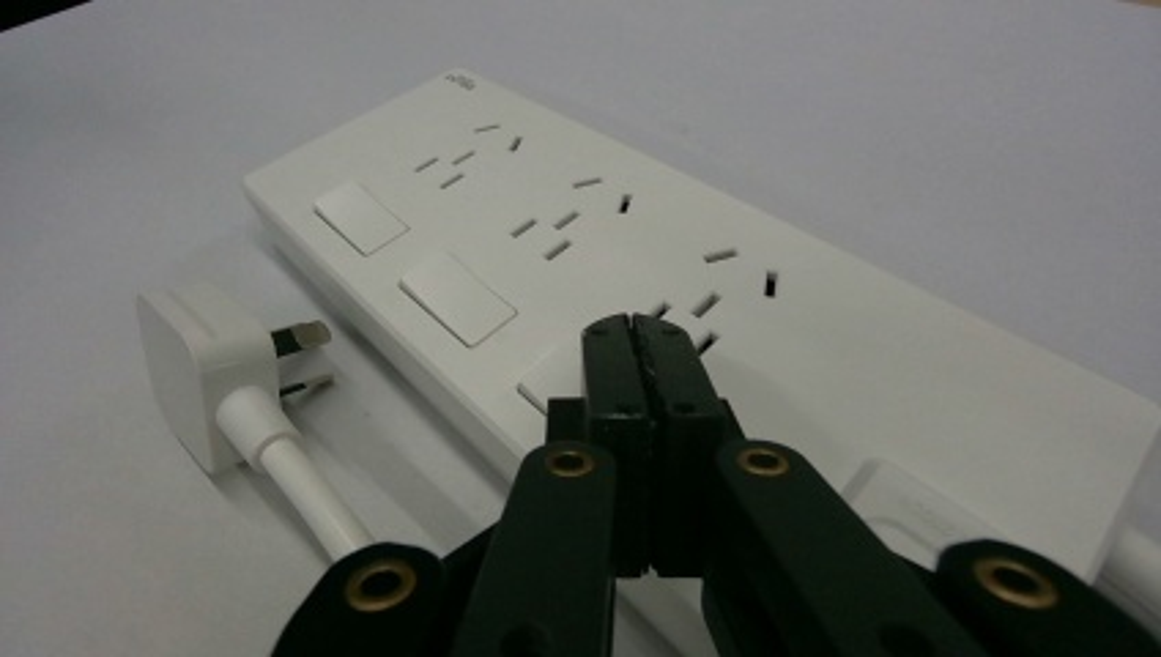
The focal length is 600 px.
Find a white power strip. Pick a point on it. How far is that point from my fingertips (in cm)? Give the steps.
Where the fingertips would meet: at (626, 374), depth ≈ 11.2 cm
White power strip: at (576, 234), depth ≈ 14.5 cm
Ahead = object depth - fingertip depth = 14.5 - 11.2 = 3.3 cm
Right of the fingertips ≈ -0.9 cm
Down from the fingertips ≈ -3.2 cm
Straight-line distance = √(ahead² + right² + down²) = √(3.3² + (-0.9)² + (-3.2)²) = 4.7 cm
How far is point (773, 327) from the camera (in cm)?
12.1
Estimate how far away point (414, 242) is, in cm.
15.0
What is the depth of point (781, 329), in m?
0.121
